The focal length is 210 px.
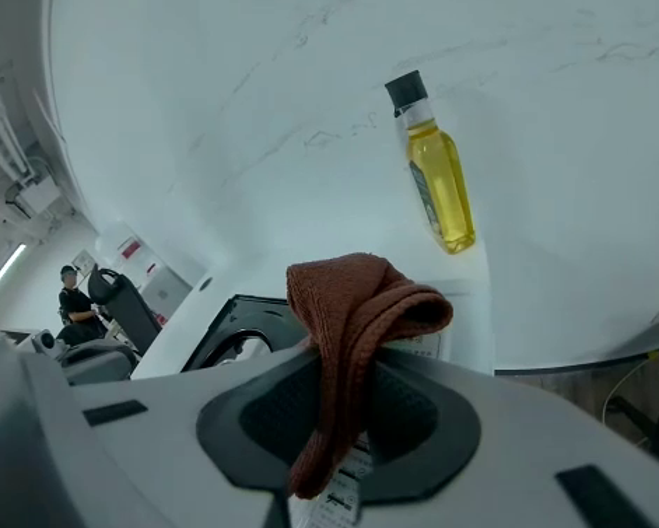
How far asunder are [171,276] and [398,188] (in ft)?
5.669

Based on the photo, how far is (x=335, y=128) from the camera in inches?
9.71

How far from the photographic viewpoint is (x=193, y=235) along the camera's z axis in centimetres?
71.7

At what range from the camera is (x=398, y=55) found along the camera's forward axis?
0.501 feet

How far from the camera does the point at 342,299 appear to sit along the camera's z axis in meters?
0.102

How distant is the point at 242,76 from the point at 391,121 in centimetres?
22.6

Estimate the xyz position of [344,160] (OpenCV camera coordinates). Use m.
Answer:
(0.021, -0.148, 0.278)

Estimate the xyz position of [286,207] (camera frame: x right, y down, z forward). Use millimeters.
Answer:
(-87, -110, 404)

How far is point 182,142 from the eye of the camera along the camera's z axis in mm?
372

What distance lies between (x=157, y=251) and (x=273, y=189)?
1.370m

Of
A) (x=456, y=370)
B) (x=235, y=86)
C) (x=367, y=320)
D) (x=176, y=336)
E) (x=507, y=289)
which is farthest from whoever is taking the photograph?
(x=176, y=336)

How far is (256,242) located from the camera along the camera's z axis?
1.815 ft

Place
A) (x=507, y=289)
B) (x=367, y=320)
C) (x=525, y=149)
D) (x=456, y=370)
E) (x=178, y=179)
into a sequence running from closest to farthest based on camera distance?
(x=456, y=370) < (x=367, y=320) < (x=525, y=149) < (x=507, y=289) < (x=178, y=179)

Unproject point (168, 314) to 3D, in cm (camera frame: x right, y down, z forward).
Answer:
(-119.9, 39.6, 136.9)

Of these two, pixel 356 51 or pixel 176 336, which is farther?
pixel 176 336

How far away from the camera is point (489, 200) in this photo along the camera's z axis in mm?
231

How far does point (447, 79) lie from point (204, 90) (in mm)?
368

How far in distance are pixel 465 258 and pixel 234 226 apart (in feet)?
1.746

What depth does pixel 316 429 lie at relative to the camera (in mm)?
95

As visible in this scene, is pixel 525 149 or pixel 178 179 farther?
pixel 178 179

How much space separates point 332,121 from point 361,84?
6.2cm

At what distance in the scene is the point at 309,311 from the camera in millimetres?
106

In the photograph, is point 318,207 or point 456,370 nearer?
point 456,370
